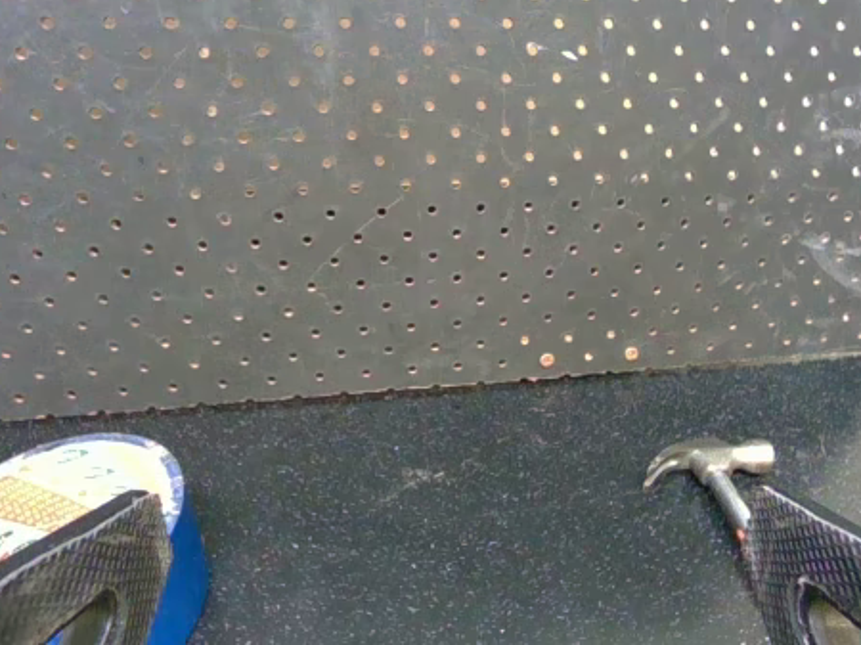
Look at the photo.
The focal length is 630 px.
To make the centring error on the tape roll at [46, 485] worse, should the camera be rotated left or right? Right
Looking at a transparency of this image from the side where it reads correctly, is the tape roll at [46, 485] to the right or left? Left
